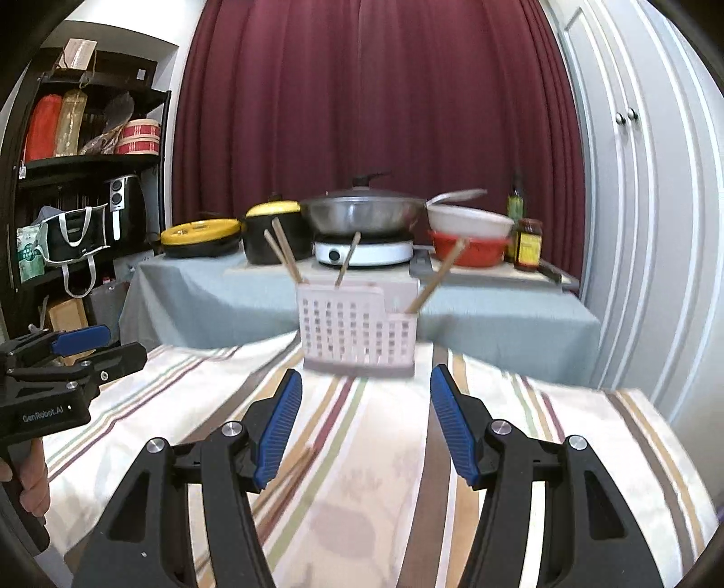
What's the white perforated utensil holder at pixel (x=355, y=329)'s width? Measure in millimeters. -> 182 millimeters.
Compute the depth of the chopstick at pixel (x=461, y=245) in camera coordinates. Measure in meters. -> 0.310 meters.
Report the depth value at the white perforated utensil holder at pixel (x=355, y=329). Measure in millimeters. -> 412 millimeters.
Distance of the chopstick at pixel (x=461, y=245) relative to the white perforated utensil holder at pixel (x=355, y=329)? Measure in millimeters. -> 196 millimeters.
